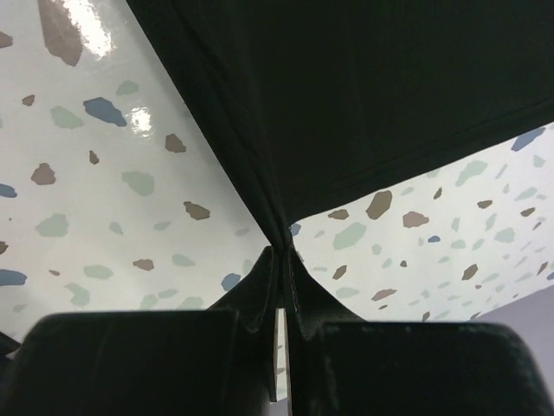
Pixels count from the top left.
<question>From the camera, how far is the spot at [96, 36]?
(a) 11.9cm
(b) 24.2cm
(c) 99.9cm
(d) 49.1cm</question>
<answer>(a) 11.9cm</answer>
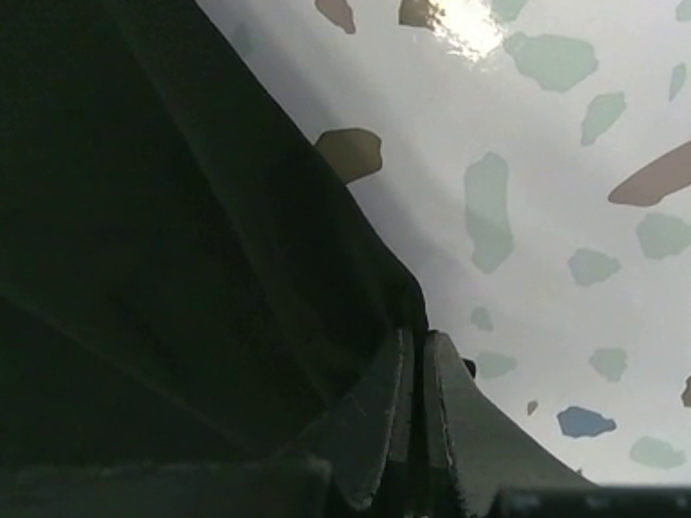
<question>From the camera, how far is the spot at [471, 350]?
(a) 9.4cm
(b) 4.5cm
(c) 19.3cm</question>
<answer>(c) 19.3cm</answer>
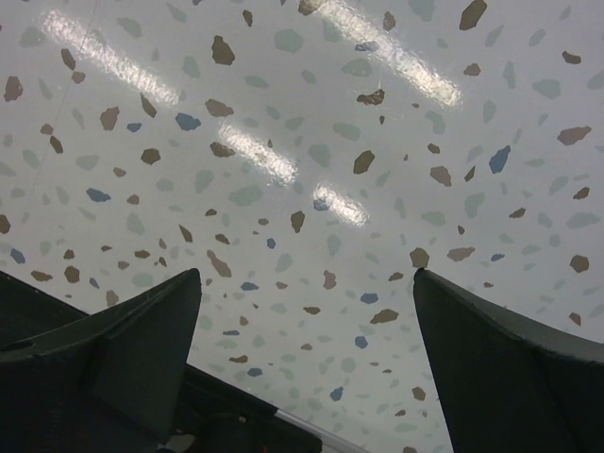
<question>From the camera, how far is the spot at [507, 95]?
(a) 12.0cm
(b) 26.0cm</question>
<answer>(b) 26.0cm</answer>
